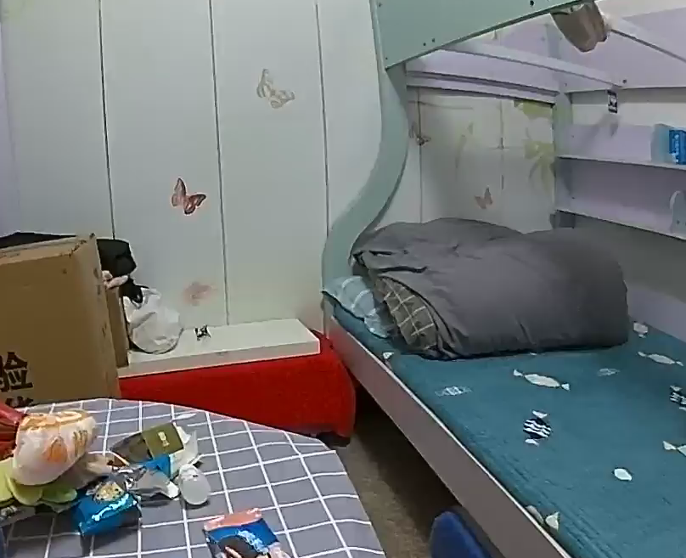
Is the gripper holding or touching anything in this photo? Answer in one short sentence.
No gripper can be seen in the photo, and nothing appears to be held.
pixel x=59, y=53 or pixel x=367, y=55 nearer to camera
pixel x=59, y=53
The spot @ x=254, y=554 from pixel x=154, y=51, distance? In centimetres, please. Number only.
179
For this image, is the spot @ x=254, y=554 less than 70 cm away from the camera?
yes
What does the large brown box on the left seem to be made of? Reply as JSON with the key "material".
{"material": "cardboard"}
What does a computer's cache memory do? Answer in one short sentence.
It keeps recently or often used data close at hand so the processor can reach it faster.
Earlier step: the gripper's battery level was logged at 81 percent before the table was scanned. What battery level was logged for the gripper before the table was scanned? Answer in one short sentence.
The gripper's battery level was logged at 81 percent.
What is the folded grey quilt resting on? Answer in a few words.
On the lower bunk bed
